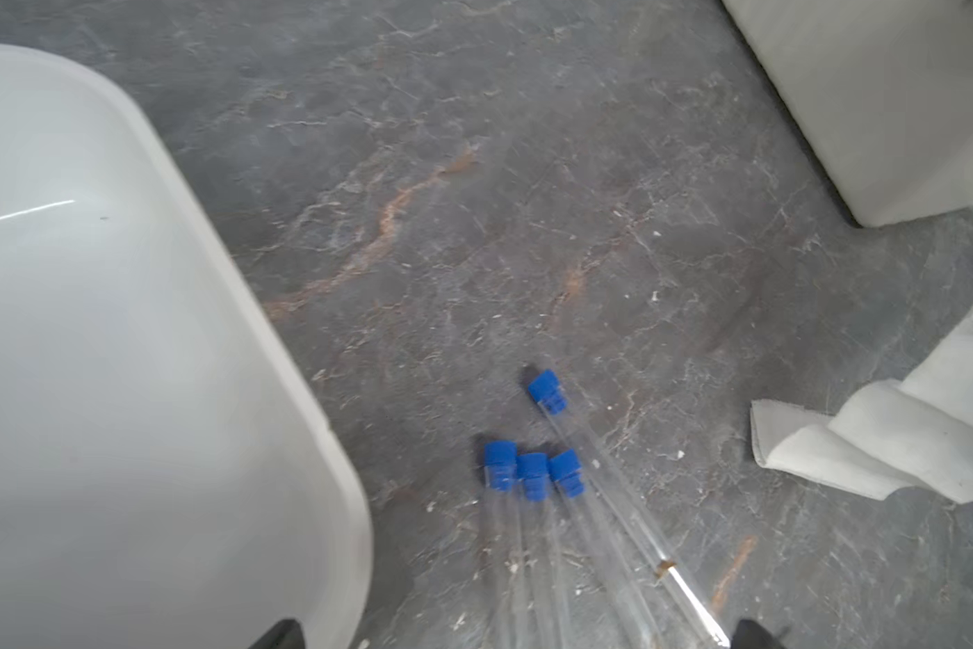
Operator: Would the gripper's fingertips need to travel more than 10 centimetres in a straight line to reach the white cloth @ (958, 432)? Answer yes or no.
Robot: Yes
Operator: Where is the blue cap @ (545, 388) relative to the white cloth @ (958, 432) in the image, left or right?
Robot: left
